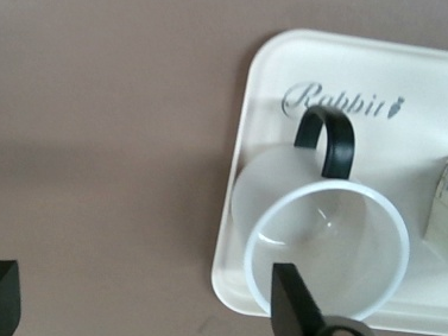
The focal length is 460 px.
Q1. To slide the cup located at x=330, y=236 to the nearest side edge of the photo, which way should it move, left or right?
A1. right

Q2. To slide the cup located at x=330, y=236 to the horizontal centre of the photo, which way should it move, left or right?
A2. left

